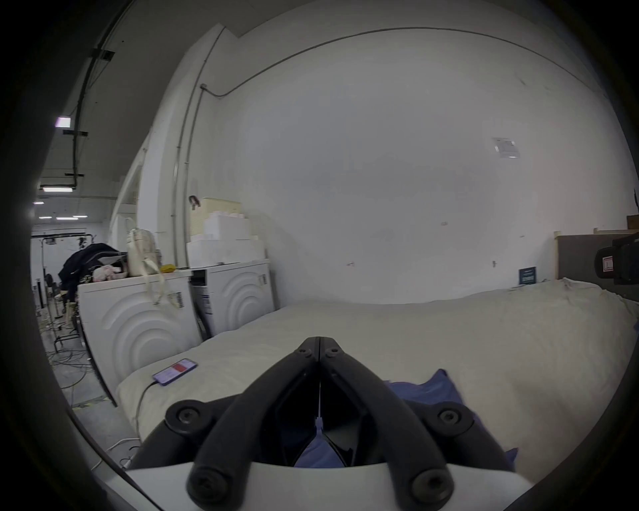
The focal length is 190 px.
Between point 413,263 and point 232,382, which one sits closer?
point 232,382

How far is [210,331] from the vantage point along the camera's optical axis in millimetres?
877

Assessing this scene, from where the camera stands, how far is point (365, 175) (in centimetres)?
118.1

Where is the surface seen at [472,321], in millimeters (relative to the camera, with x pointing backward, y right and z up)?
(-595, 640, -277)

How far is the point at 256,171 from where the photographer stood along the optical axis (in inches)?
60.82

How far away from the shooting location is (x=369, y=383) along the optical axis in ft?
0.21

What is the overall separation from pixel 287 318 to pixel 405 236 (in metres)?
0.86

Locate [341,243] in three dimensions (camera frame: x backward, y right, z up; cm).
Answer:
(-128.2, 14.4, 9.0)

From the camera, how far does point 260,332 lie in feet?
2.63

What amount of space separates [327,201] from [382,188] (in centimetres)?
39.1

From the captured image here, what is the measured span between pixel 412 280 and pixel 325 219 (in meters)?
0.71

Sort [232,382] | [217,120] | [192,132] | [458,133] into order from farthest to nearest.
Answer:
[217,120] > [192,132] > [458,133] > [232,382]

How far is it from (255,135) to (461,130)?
178.0 centimetres

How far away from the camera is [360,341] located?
654 millimetres

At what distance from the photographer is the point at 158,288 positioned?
1.945 ft

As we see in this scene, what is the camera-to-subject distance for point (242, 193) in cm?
162.3

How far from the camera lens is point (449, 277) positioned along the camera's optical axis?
1.00 meters

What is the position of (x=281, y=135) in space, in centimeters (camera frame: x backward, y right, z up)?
(-142.3, -34.1, 105.9)

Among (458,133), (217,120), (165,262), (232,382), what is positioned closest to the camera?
(232,382)

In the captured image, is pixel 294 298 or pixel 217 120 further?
pixel 217 120

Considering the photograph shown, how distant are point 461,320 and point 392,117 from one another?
1.35m

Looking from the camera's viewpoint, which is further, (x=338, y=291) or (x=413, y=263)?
(x=338, y=291)

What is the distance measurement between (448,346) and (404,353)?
0.16 meters
